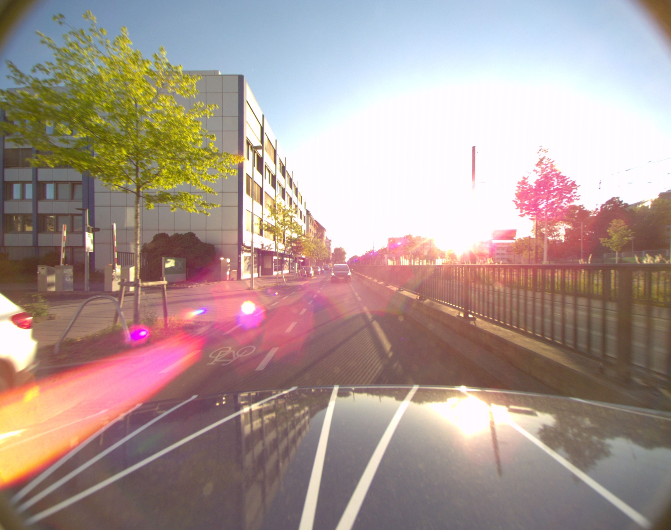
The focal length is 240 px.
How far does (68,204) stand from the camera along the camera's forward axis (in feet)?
78.5

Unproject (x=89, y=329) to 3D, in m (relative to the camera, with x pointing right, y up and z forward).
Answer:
(-6.00, -1.49, 5.72)

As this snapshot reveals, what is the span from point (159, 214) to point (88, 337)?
19.4 meters

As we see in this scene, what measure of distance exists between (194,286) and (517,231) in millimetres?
22365

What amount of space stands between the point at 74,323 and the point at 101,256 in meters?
23.3

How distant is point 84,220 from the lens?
78.0 ft

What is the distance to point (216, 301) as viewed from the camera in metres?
10.3

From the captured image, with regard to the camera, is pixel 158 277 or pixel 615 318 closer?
pixel 615 318

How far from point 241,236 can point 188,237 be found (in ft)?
13.2

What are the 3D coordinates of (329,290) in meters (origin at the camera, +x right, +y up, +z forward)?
(-0.47, -1.48, 15.07)

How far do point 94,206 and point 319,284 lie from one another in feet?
69.2

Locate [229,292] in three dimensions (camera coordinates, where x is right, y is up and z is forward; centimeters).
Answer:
(-595, -140, 1307)

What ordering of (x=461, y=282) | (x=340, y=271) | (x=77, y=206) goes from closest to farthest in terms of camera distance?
1. (x=461, y=282)
2. (x=340, y=271)
3. (x=77, y=206)

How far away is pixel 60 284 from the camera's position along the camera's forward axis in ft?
33.3

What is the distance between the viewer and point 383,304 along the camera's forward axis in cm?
948

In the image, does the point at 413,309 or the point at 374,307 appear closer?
the point at 413,309

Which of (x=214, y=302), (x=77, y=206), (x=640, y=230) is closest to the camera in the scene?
(x=214, y=302)

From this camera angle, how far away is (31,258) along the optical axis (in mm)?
22730

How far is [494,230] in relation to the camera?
16714mm

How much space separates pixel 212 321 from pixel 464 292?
6797 mm

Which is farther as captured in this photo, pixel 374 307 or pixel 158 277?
pixel 158 277

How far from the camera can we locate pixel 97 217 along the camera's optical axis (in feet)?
68.3

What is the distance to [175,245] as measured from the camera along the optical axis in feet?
56.0
